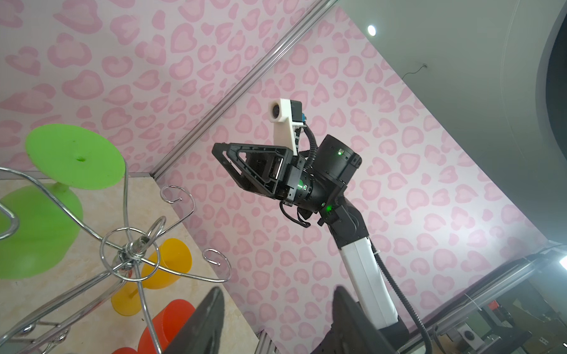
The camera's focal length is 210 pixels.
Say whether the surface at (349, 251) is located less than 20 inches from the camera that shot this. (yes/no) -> Yes
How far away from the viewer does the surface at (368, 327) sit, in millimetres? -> Roughly 69 millimetres
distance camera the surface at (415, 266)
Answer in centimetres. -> Roughly 74.8 centimetres
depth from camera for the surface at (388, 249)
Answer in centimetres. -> Roughly 76.4 centimetres
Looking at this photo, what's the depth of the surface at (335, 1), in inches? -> Roughly 29.5 inches
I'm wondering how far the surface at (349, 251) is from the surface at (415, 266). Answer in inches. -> Roughly 21.3 inches
